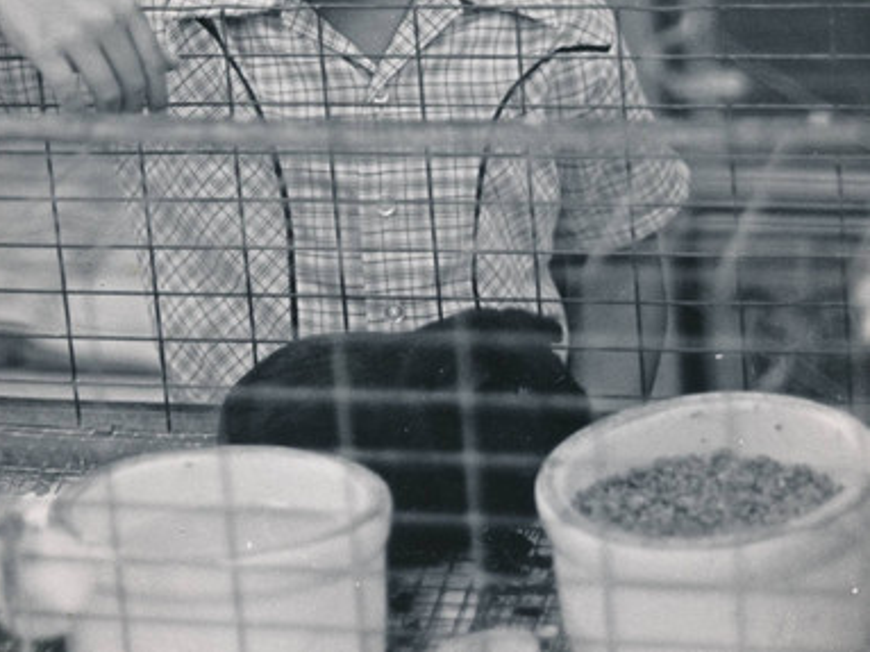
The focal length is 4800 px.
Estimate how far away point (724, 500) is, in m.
1.855
